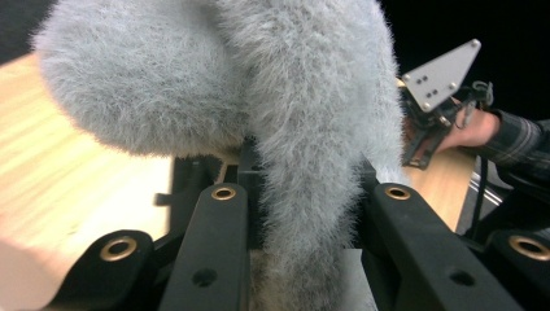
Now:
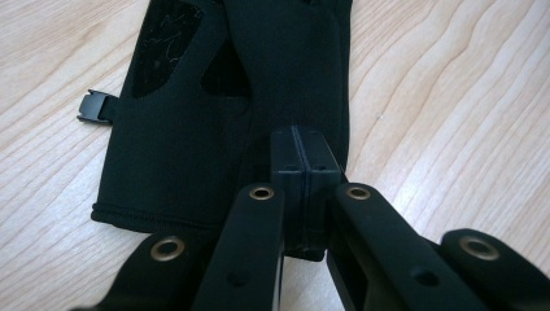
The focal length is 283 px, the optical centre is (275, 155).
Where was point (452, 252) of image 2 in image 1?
on the gripper
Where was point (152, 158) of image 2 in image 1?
[182, 216]
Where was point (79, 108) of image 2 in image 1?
[152, 201]
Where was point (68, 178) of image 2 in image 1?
[151, 227]
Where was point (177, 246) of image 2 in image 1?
on the gripper
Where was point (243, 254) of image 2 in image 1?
on the gripper
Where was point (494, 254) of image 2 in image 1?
on the gripper
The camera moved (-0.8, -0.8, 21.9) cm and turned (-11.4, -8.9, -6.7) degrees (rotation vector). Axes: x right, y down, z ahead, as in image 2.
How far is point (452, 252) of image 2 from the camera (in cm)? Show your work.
Same point in image 1: it moves with the camera, so can't triangulate
Estimated depth: about 5.7 cm
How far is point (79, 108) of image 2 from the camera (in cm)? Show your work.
Same point in image 1: (152, 201)
Lens distortion: small
Without the rotation = (152, 201) rotated by (11.4, 8.9, 6.7) degrees = (201, 132)
Disparity in x = 201 - 79 = 122 px
Pixels from centre = 201 - 275 = -74 px
Depth = (focal length * move right - pixels from centre * move ahead) / disparity = (283 * (-0.8) - (-74) * 21.9) / 122 = (-226.4 - (-1620.6)) / 122 = 1394.2 / 122 = 11.4 cm
